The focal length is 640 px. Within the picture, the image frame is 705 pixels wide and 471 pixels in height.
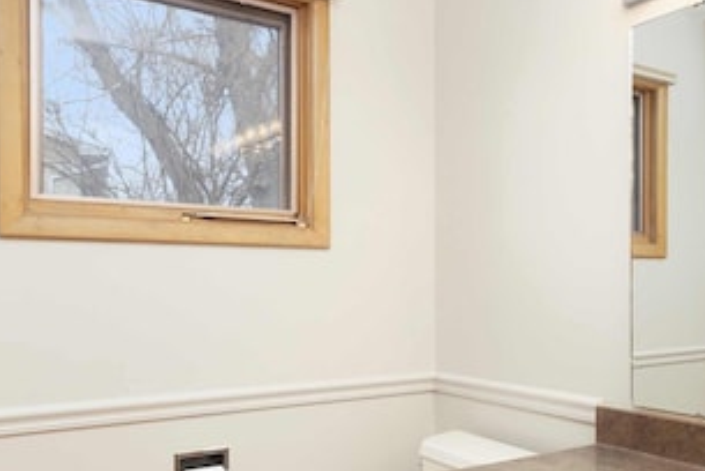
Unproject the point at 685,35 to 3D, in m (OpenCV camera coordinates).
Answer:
(0.81, -0.48, 1.62)

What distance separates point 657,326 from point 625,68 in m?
0.68

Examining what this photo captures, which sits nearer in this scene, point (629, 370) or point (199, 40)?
point (629, 370)

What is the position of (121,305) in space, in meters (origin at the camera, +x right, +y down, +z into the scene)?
(-0.63, 0.20, 1.73)

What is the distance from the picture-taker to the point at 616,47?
1.75 m

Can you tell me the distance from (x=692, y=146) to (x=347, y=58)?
3.54ft

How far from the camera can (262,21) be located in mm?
2137

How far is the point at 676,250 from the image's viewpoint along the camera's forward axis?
1607 mm

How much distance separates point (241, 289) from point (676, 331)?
46.7 inches

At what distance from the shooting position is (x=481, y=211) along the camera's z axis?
2129 mm

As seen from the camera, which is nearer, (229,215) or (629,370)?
(629,370)

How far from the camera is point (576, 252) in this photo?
1.82m

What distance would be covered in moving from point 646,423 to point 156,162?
1.52m

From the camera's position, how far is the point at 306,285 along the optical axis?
79.6 inches

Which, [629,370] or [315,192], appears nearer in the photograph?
[629,370]

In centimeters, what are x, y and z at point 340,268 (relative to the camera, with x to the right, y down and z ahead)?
(-4, 12, 210)

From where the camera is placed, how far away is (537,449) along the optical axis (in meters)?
1.86

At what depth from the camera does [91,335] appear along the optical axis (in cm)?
169

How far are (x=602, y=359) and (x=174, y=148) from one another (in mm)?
1372

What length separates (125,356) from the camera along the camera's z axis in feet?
5.66

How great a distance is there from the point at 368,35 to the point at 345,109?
0.28m
